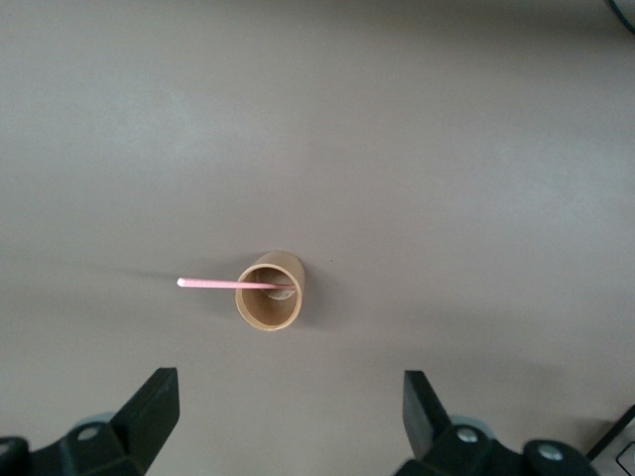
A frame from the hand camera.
Seen from the camera, the brown cup at <270, 309> lies at a depth of 52 centimeters.
The straight-line distance between the gripper tips and the thin pink chopstick at <184, 282> is 24 centimeters.
Measured against the claw, the brown cup at <270, 309> lies left.
